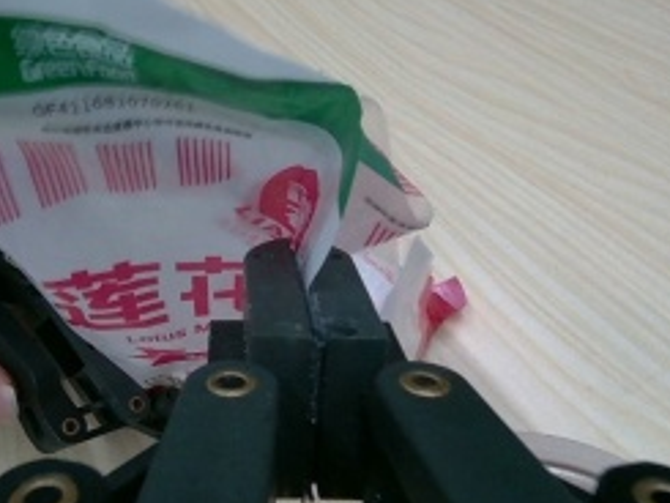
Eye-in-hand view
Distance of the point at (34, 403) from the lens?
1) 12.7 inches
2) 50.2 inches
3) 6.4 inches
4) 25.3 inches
3) 6.4 inches

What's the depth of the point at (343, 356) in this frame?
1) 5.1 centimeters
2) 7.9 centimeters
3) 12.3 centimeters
2) 7.9 centimeters

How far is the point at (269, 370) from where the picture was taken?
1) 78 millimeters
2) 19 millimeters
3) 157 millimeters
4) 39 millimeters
1) 78 millimeters

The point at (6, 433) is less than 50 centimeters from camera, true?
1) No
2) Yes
2) Yes

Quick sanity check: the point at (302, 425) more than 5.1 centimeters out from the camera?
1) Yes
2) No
1) Yes

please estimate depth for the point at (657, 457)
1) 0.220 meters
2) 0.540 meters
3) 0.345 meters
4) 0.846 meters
1) 0.220 meters

